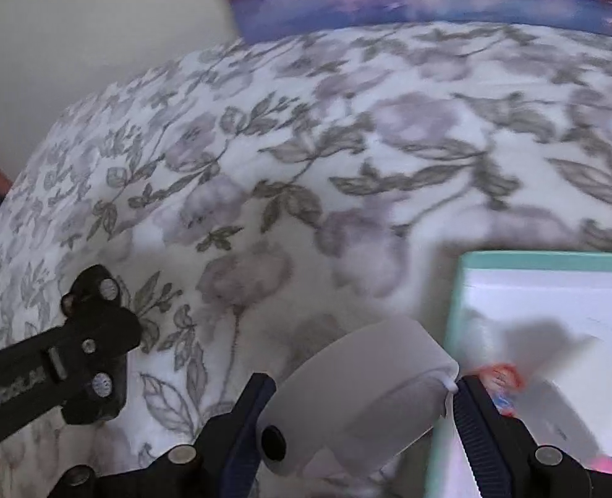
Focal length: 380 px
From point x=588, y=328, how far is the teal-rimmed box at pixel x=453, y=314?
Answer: 72 mm.
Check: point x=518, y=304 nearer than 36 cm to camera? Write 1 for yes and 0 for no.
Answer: 1
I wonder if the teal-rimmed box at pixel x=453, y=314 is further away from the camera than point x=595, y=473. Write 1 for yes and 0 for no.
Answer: 1
